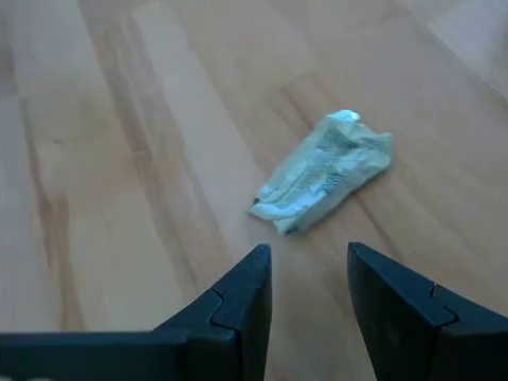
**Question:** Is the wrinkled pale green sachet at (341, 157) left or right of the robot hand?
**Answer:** Right

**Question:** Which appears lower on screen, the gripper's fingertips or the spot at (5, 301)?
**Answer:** The spot at (5, 301)

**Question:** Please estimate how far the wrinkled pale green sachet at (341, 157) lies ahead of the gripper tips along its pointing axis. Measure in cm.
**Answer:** Approx. 3.0 cm

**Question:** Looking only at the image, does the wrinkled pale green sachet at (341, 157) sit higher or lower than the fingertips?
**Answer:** Higher

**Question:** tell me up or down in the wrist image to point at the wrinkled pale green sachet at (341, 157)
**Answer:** Up

